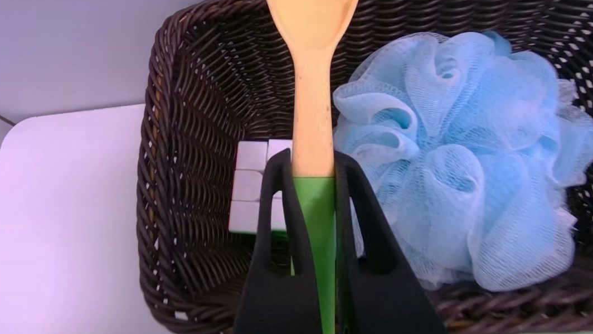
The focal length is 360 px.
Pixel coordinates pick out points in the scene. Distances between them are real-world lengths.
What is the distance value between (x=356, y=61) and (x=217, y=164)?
12.1 cm

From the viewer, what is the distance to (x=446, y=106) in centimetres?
16.3

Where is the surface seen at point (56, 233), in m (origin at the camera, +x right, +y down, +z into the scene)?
(-0.205, 0.057, 0.296)

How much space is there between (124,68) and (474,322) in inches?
11.56

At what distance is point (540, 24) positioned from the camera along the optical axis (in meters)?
0.237

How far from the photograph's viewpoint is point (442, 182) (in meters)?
0.157

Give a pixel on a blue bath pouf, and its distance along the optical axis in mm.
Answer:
(464, 159), 156 mm

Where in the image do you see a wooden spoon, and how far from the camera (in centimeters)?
(313, 75), 11.9 centimeters

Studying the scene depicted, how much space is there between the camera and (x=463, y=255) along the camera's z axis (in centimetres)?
16.0

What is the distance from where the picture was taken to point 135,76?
0.298 m

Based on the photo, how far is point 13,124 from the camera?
35.5 cm

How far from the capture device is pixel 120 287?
271 mm

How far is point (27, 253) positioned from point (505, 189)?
1.154 feet

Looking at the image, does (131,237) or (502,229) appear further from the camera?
(131,237)

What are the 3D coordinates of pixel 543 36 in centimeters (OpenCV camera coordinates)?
(16.4, -8.7, 24.5)

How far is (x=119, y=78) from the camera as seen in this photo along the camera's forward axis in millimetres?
299

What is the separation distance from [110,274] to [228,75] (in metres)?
0.181

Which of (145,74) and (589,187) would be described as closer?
(589,187)

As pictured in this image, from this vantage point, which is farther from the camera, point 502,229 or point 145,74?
point 145,74
